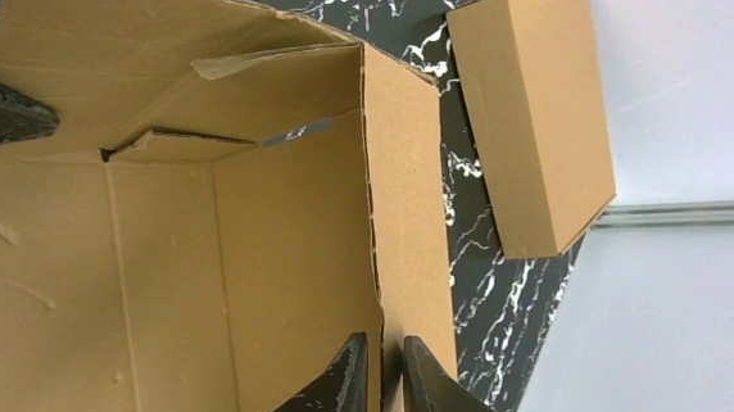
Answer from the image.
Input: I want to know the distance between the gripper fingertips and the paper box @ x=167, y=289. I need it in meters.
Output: 0.192
